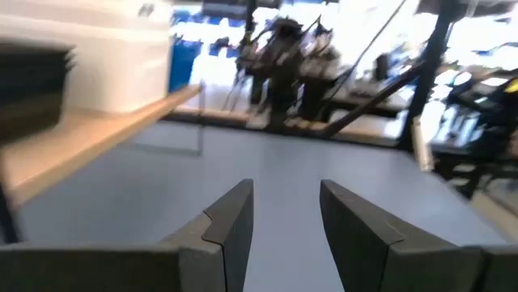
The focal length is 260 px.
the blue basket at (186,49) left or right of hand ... Left
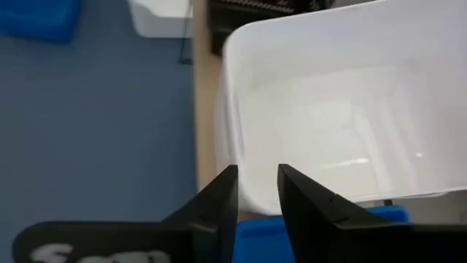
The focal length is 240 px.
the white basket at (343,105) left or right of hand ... Right
